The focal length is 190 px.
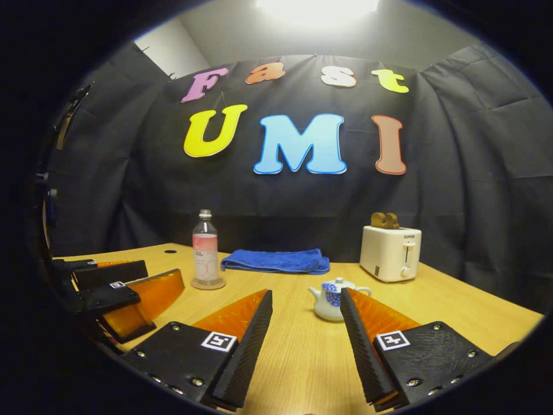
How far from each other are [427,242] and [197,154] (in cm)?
109.3

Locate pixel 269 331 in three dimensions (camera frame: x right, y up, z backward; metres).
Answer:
(-0.021, -0.226, -0.235)

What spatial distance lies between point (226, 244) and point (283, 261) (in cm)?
29.0

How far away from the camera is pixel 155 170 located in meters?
0.78

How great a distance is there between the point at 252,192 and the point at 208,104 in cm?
61.9

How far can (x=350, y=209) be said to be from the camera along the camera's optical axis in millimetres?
647

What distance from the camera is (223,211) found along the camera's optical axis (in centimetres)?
73.2

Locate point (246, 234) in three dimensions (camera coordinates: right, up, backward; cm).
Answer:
(-12.1, -11.9, -71.6)

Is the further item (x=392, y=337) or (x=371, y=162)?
(x=371, y=162)

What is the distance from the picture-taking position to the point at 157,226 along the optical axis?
762 millimetres

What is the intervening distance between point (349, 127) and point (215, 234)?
0.68 m

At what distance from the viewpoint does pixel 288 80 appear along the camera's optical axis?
2.422 ft

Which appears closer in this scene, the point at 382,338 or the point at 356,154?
the point at 382,338

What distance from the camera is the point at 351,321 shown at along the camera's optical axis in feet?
0.29

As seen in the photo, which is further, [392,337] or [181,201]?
[181,201]

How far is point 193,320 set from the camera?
0.24 meters

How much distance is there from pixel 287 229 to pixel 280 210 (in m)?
0.09

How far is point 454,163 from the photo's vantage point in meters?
0.50

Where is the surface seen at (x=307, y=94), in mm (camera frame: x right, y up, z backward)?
(122, 609, -712)

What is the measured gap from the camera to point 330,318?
0.827 feet

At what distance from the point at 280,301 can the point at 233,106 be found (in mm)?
908

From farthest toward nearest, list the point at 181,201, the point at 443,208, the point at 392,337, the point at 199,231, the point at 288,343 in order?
the point at 181,201, the point at 443,208, the point at 199,231, the point at 288,343, the point at 392,337

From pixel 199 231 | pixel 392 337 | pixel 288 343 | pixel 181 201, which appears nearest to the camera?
pixel 392 337
